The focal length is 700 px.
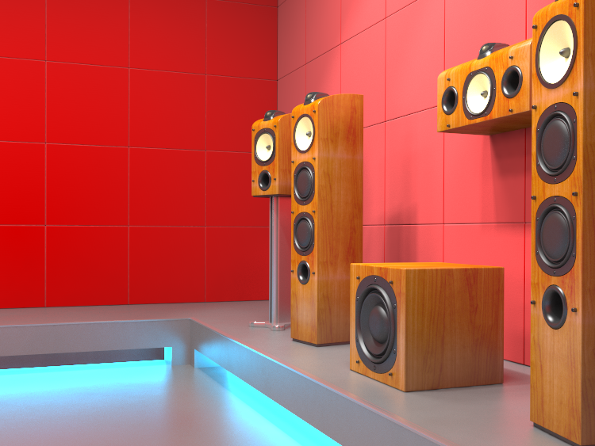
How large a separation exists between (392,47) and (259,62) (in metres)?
1.59

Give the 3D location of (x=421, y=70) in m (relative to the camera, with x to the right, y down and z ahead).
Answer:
(0.54, -0.67, 3.12)

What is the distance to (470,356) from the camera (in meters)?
2.12

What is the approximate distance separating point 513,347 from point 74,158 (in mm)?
2914

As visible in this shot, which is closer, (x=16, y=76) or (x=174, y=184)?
(x=16, y=76)

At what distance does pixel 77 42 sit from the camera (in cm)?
432

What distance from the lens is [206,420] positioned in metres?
2.64

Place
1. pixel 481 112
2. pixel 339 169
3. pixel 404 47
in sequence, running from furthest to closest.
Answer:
pixel 404 47, pixel 339 169, pixel 481 112

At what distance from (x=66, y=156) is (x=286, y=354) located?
7.61ft

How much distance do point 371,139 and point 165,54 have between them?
1707 millimetres

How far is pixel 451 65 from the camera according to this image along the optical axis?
9.56 ft

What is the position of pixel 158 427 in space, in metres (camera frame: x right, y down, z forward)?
(-0.51, 0.75, 2.54)

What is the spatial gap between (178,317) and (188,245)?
0.86 metres

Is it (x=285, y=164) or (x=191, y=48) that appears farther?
(x=191, y=48)

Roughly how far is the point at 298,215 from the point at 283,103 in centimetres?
191

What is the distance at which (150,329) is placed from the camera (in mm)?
3676

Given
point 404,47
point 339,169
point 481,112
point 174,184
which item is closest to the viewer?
point 481,112

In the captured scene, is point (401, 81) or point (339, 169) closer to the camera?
point (339, 169)

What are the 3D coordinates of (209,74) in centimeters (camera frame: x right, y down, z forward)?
(-58, -98, 464)

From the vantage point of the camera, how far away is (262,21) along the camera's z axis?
15.7ft

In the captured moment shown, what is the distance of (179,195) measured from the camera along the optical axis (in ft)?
14.9

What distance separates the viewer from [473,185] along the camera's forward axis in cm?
276

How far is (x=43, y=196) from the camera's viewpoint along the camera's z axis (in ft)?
13.9
